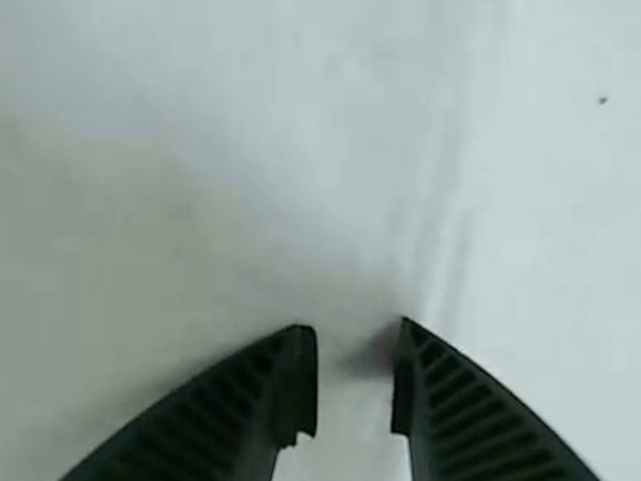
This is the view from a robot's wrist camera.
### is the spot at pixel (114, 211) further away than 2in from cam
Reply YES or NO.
YES.

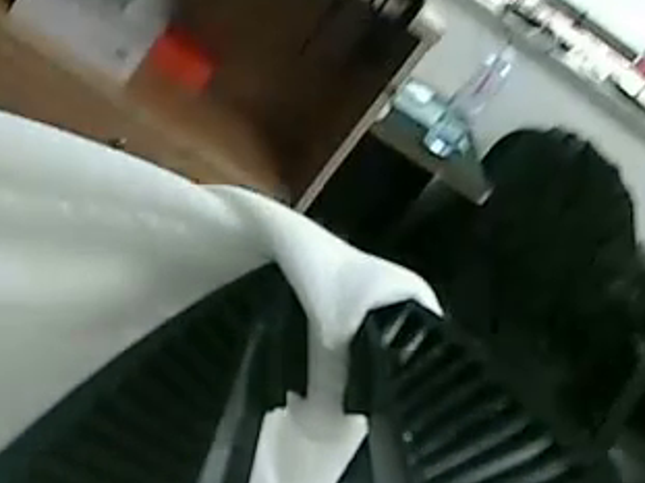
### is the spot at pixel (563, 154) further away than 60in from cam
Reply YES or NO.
YES.

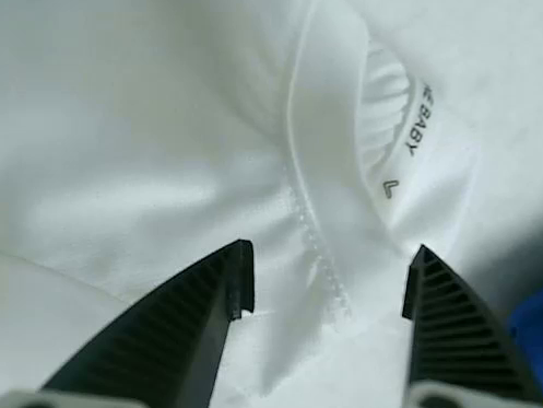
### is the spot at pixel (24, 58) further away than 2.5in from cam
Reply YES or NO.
YES.

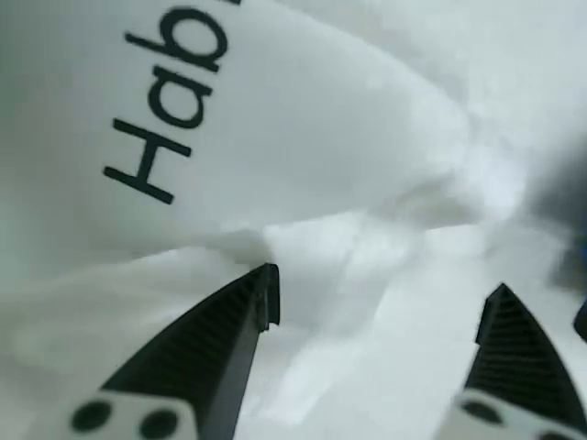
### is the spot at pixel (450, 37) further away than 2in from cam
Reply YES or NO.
YES.

